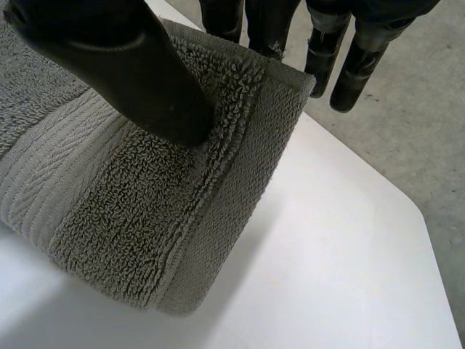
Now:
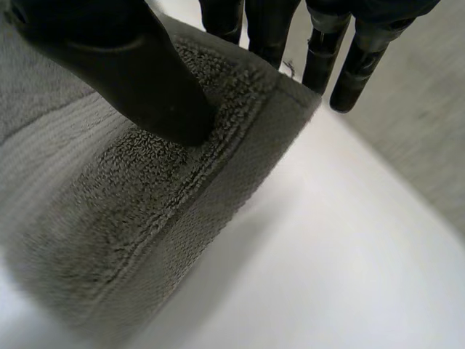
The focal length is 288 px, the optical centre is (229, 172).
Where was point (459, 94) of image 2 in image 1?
[400, 68]
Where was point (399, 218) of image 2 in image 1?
[366, 180]
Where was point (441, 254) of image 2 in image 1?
[404, 206]
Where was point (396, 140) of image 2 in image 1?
[354, 114]
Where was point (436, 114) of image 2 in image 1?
[384, 87]
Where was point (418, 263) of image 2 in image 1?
[388, 214]
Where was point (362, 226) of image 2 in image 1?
[338, 188]
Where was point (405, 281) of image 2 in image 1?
[379, 229]
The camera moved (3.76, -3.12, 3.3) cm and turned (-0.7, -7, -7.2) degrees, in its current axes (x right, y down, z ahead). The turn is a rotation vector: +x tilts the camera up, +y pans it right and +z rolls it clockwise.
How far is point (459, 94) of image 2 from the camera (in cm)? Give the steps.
In image 1: (400, 68)
Lens distortion: small
With the camera's turn undone = (400, 68) rotated by (0.7, 7, 7.2) degrees = (466, 81)
Shift in y = 81 - 94 = -13 px
Pixels from centre = 81 - 172 = -91 px
Depth = (focal length * move down - pixels from centre * move ahead) / shift = (288 * (-3.12) - (-91) * 3.3) / (-13) = (-898.56 - (-300.3)) / (-13) = -598.26 / (-13) = 46.0 cm
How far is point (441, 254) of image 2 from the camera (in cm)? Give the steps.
In image 1: (404, 206)
Lens distortion: small
With the camera's turn undone = (404, 206) rotated by (0.7, 7, 7.2) degrees = (450, 231)
Shift in y = 231 - 254 = -23 px
Pixels from centre = 231 - 172 = 59 px
Depth = (focal length * move down - pixels from centre * move ahead) / shift = (288 * (-3.12) - 59 * 3.3) / (-23) = (-898.56 - 194.7) / (-23) = -1093.26 / (-23) = 47.5 cm
